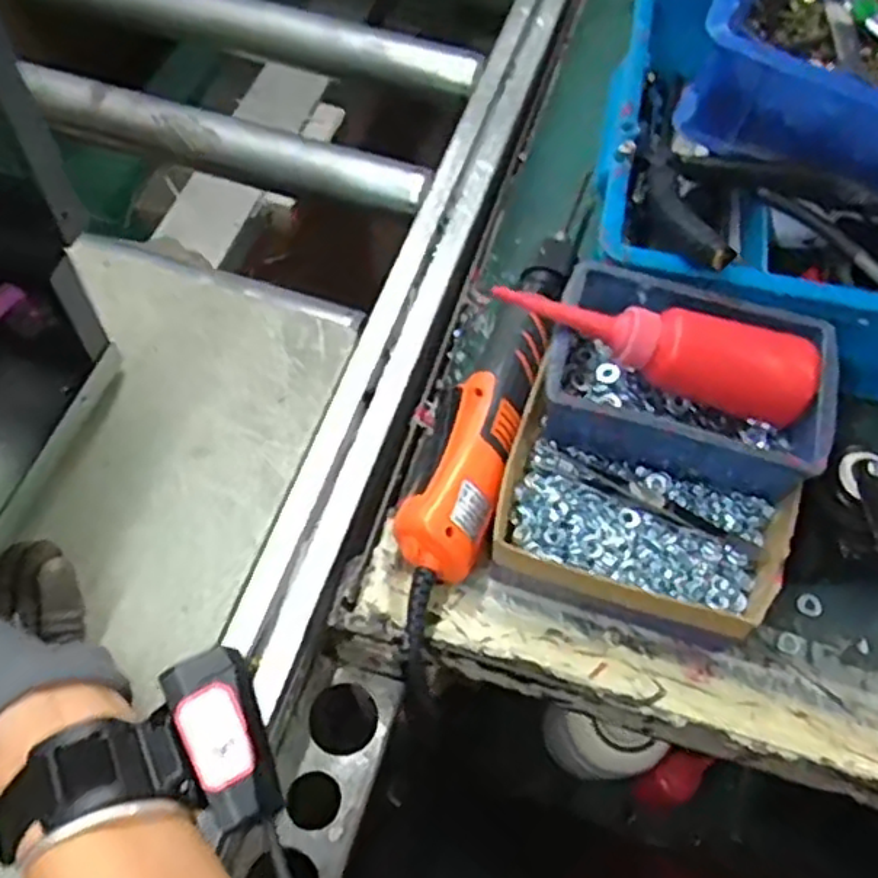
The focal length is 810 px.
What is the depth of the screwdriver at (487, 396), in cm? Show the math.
Edge pixels: (573, 248), (413, 567)
True size parallel to the image plane ≈ 20.5 cm
Size in the image = √((573 − 413)² + (567 − 248)²) = 357 px
Distance from the camera = focal length × true size ÷ size in the image = 810 × 20.5 ÷ 357 = 46.5 cm
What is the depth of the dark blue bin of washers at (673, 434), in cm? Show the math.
Edge pixels: (549, 346), (836, 424)
True size parallel to the image plane ≈ 15.9 cm
Size in the image = √((836 − 549)² + (424 − 346)²) = 297 px
Distance from the camera = focal length × true size ÷ size in the image = 810 × 15.9 ÷ 297 = 43.4 cm
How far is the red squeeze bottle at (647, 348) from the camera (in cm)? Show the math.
Edge pixels: (492, 295), (818, 375)
True size parallel to the image plane ≈ 17.4 cm
Size in the image = √((818 − 492)² + (375 − 295)²) = 336 px
Distance from the camera = focal length × true size ÷ size in the image = 810 × 17.4 ÷ 336 = 41.9 cm
